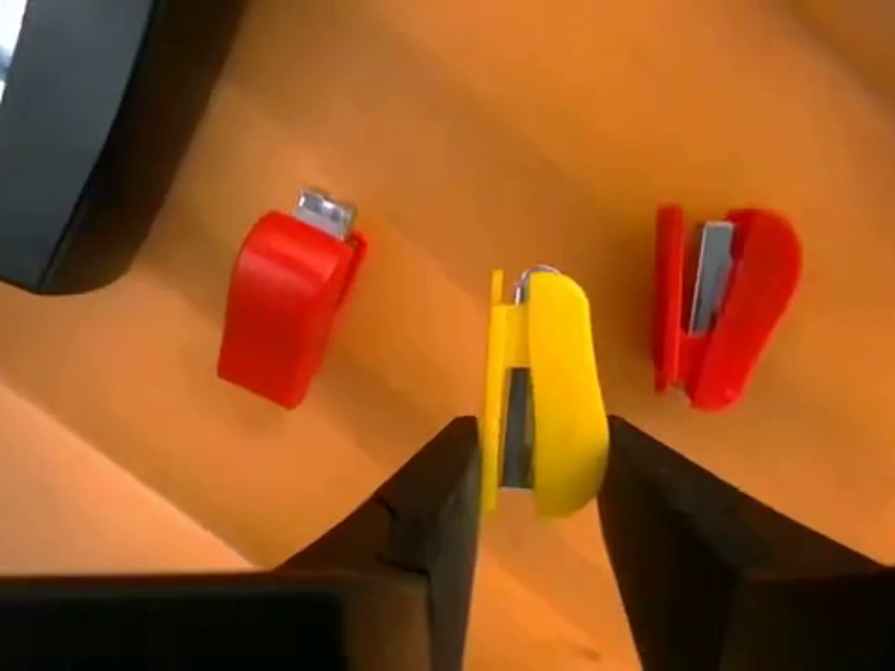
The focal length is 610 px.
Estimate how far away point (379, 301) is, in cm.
13.2
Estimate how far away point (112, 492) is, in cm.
14.7
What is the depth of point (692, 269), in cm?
12.3
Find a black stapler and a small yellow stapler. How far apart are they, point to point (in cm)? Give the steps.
Black stapler: pixel (47, 131), depth ≈ 10.1 cm
Small yellow stapler: pixel (545, 383), depth ≈ 9.5 cm
Difference across the image ≈ 9.4 cm
Depth difference = 10.1 − 9.5 = 0.6 cm
Distance = √(difference across the image² + depth difference²) = √(9.4² + 0.6²) = 9.4 cm
